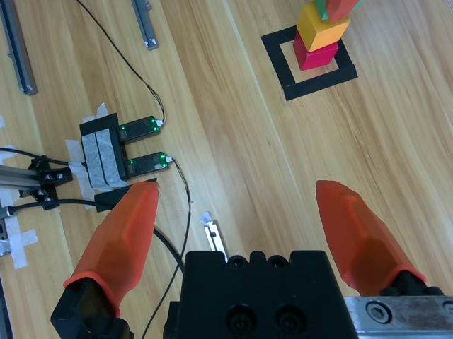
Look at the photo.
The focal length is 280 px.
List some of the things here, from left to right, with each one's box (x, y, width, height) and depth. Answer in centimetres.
metal rail: [0, 0, 38, 95]; 39.2 cm
metal rail: [0, 165, 40, 26]; 31.2 cm
metal rail: [132, 0, 27, 50]; 38.8 cm
black tape square: [261, 25, 97, 76]; 37.4 cm
red block: [294, 32, 44, 39]; 35.0 cm
yellow block: [297, 1, 53, 51]; 30.1 cm

